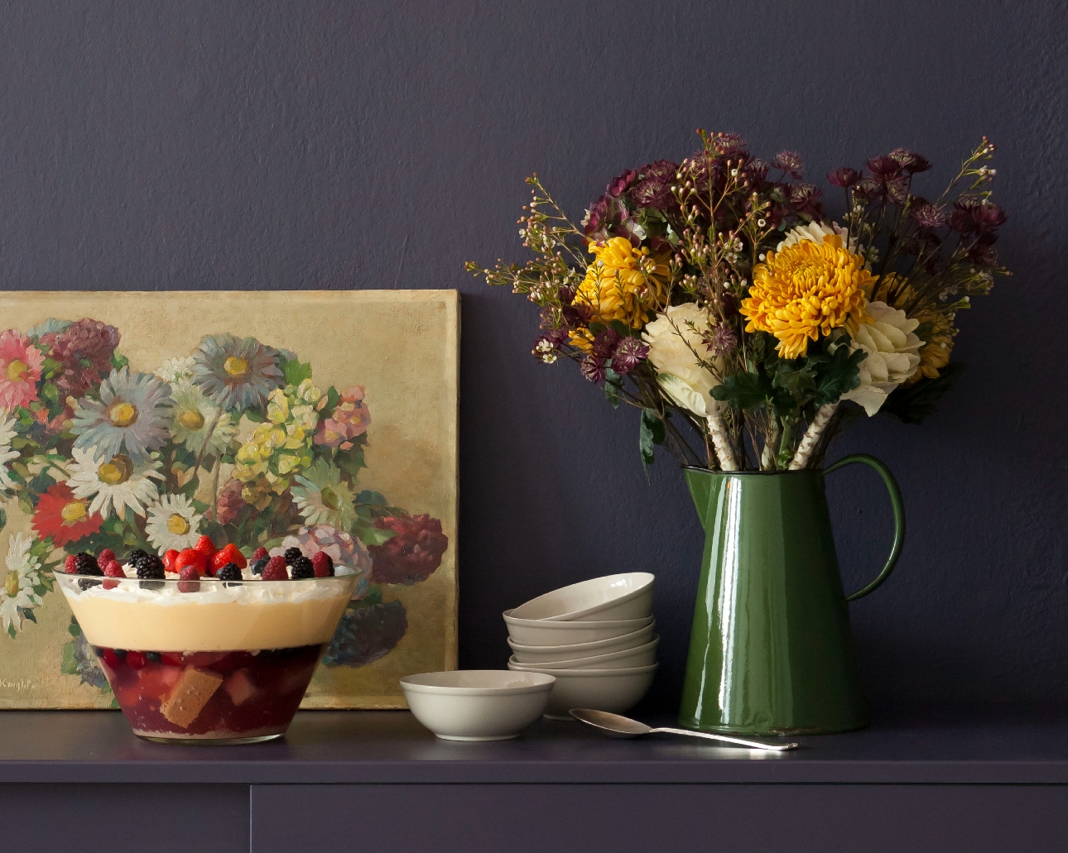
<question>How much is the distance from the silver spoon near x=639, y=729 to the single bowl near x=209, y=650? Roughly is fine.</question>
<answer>0.3 metres or so.</answer>
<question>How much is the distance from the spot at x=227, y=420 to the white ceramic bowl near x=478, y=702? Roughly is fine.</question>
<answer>0.4 metres or so.</answer>
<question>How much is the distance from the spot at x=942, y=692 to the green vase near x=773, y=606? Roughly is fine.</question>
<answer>0.3 metres or so.</answer>
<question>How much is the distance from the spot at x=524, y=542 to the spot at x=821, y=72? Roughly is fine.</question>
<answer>0.5 metres or so.</answer>
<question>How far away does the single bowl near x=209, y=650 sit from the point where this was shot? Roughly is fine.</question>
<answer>1.2 metres from the camera.</answer>
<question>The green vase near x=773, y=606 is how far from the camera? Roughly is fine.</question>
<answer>Somewhere near 1.2 metres.</answer>
